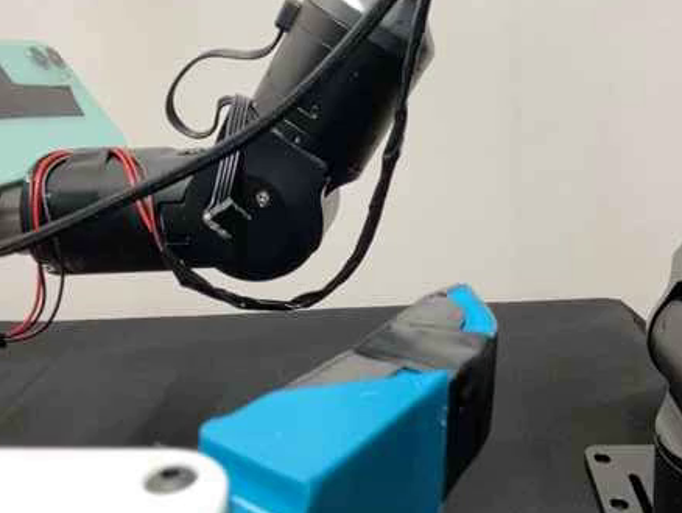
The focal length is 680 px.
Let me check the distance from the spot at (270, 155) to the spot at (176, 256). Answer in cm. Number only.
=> 6.4
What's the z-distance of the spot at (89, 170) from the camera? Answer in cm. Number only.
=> 31.1
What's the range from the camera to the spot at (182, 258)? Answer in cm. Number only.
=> 30.5
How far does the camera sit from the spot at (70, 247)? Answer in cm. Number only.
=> 31.1
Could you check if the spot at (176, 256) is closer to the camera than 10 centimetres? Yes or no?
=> No
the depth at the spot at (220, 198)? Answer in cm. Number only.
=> 28.5
